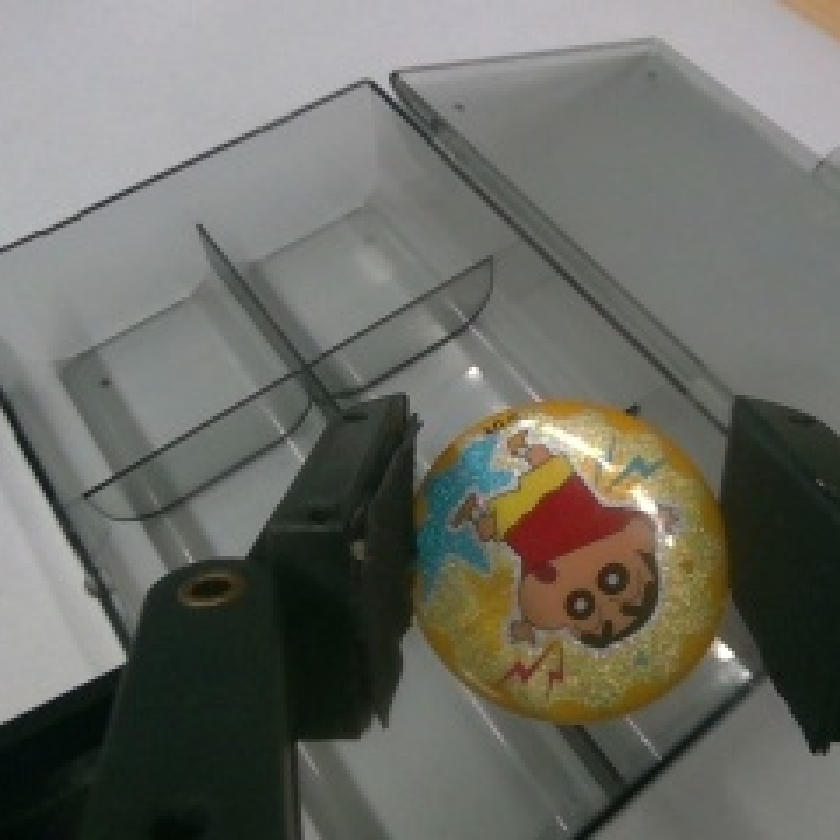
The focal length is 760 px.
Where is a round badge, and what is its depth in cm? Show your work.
Position in the image: (572, 589)
Edge pixels: (572, 404), (572, 722)
Span in the image = 722 - 404 = 318 px
Actual span ~ 3.7 cm
Depth = focal length * actual span / span in the image = 760 * 3.7 / 318 = 8.8 cm
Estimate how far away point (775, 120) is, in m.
0.276
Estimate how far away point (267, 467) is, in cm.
20.3
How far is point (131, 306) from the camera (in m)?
0.220
